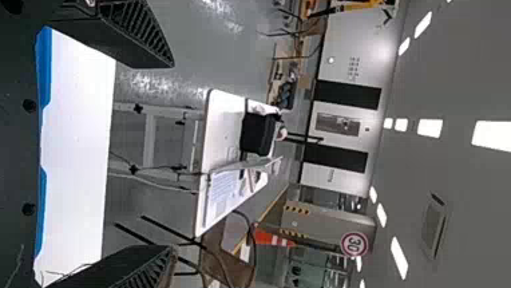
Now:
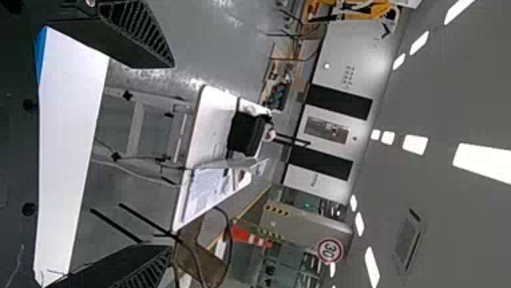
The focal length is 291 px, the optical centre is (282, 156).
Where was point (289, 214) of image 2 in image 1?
[310, 213]
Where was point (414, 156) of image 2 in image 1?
[430, 140]
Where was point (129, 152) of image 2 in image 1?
[145, 163]
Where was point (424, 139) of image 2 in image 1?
[439, 122]
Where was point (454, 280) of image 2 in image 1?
[486, 262]
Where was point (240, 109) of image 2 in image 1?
[248, 110]
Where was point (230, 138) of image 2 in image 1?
[242, 140]
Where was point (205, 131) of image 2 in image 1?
[217, 135]
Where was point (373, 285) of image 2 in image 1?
[403, 275]
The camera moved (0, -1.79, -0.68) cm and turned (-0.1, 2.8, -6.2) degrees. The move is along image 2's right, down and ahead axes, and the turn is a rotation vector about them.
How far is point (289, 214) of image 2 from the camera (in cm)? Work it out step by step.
Same point in image 1: (310, 213)
Lens distortion: small
With the camera's turn undone = (310, 213) rotated by (0.1, -2.8, 6.2) degrees = (289, 214)
Shift in x = 289 - 289 = 0 px, too small to triangulate
Estimated depth: about 810.9 cm
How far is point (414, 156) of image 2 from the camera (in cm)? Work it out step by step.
Same point in image 1: (430, 140)
Lens distortion: small
With the camera's turn undone = (430, 140) rotated by (0.1, -2.8, 6.2) degrees = (413, 155)
Shift in x = 413 - 414 = -1 px, too small to triangulate
Estimated depth: about 495.2 cm
